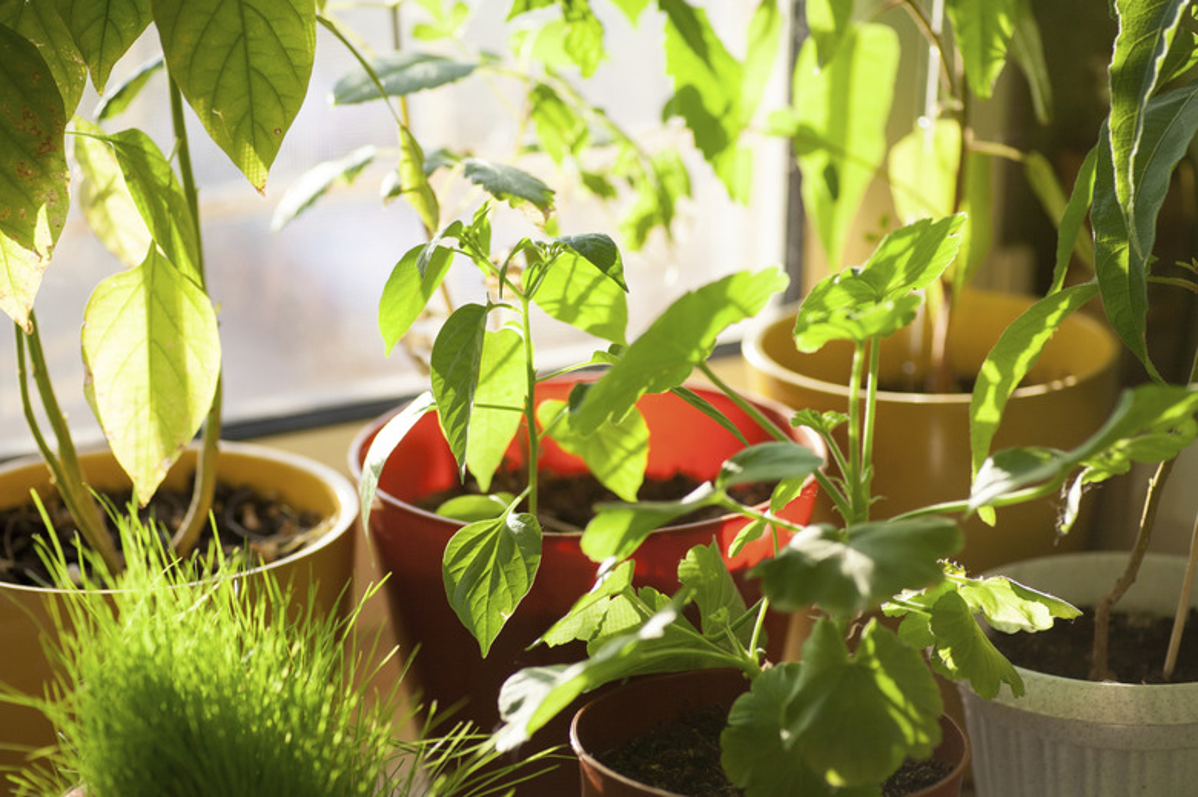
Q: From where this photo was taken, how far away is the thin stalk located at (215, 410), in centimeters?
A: 81.7 cm
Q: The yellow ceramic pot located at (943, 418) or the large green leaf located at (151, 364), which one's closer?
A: the large green leaf
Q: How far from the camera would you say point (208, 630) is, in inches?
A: 27.4 in
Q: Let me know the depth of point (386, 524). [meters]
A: 0.792 m
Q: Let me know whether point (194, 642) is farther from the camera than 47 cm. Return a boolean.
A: true
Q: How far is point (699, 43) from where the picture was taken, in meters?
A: 0.814 m
